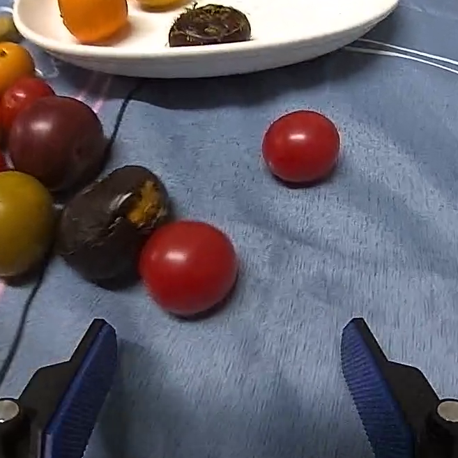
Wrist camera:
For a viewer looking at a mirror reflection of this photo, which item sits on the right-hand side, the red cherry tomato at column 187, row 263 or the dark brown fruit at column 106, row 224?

The dark brown fruit.

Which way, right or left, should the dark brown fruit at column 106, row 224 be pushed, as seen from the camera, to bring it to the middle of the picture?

Right.

